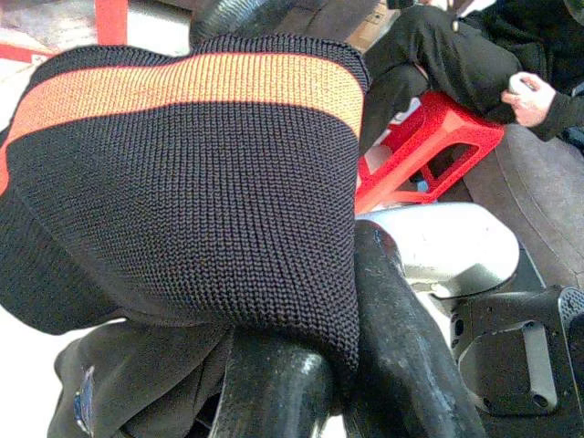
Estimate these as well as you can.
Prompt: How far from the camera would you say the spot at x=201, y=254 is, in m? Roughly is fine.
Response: The spot at x=201, y=254 sits about 0.06 metres away.

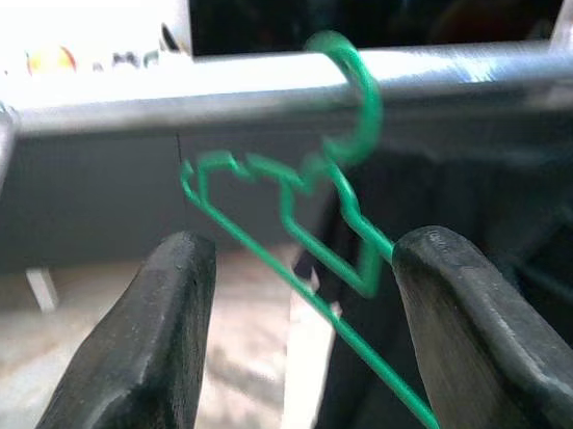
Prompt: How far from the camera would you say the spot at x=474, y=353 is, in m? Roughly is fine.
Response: The spot at x=474, y=353 sits about 0.07 metres away.

